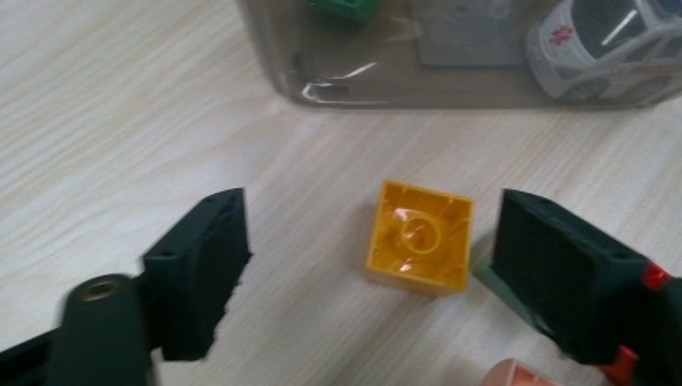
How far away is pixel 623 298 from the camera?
0.215 ft

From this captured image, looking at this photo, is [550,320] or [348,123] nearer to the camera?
[550,320]

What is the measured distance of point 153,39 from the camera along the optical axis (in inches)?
6.81

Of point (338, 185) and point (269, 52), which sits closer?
point (338, 185)

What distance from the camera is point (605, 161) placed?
153 millimetres

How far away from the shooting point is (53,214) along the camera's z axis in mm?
137

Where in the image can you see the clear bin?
(274, 55)

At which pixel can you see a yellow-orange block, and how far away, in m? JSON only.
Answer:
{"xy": [420, 237], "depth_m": 0.121}

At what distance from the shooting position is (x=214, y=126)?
0.155 meters

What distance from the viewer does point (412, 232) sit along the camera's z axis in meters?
0.121

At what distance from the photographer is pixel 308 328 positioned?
0.124m

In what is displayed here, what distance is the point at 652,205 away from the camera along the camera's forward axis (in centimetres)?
14.6

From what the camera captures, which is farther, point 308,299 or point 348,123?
point 348,123

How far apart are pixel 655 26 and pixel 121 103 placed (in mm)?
221

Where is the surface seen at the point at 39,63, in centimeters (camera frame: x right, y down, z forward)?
(-14.4, -6.2, 16.5)

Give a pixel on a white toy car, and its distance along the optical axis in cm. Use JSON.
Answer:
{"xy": [612, 41], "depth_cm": 13.8}

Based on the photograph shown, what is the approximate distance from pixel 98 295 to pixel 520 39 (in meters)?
0.198

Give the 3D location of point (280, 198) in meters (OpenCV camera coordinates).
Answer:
(-0.024, 0.002, 0.142)

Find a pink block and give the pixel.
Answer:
(521, 377)

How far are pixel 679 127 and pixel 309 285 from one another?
0.602ft

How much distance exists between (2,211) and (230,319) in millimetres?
103
